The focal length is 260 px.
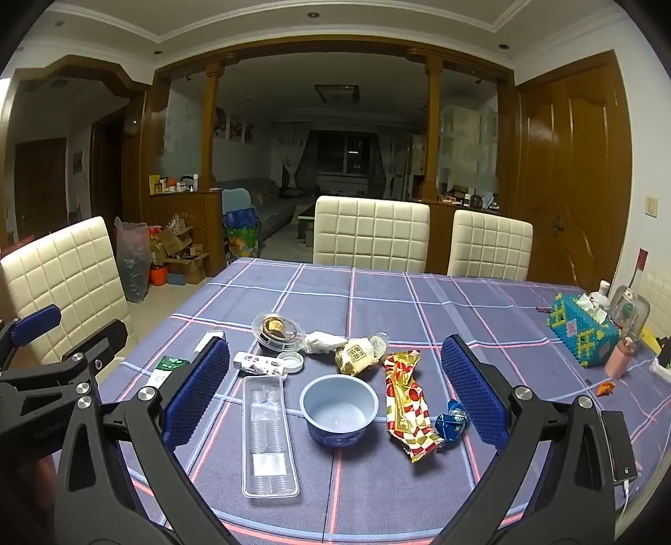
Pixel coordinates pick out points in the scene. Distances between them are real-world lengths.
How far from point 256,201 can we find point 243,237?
74.87 inches

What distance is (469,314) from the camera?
1.772 ft

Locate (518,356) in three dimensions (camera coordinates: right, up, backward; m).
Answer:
(0.354, -0.170, -0.385)

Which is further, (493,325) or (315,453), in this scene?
(493,325)

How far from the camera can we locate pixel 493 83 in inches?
69.19

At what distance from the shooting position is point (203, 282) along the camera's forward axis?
2290 millimetres

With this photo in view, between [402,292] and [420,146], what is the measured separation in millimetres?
4724

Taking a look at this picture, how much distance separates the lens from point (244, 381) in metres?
0.31

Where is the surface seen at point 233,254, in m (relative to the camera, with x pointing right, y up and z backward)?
(-1.128, 0.158, -2.723)

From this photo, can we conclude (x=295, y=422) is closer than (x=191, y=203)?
Yes

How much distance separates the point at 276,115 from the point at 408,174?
10.102 feet

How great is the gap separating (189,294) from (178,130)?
186.9 cm

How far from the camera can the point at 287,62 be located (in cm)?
233.8

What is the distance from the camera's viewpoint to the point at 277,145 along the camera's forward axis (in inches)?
198.36

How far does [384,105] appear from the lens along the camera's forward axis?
4.03 metres

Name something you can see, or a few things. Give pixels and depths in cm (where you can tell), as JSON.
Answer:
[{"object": "table", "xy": [378, 294], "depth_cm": 62.1}, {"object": "pink bottle", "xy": [621, 356]}, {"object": "bowl", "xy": [339, 409], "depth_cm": 29.5}, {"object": "phone", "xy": [620, 445]}, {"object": "small blue wrapper", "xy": [452, 421], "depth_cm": 23.7}, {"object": "crumpled tissue", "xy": [323, 342], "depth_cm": 37.3}]

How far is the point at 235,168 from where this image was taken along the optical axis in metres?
4.12

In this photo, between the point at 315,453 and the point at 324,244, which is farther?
the point at 324,244
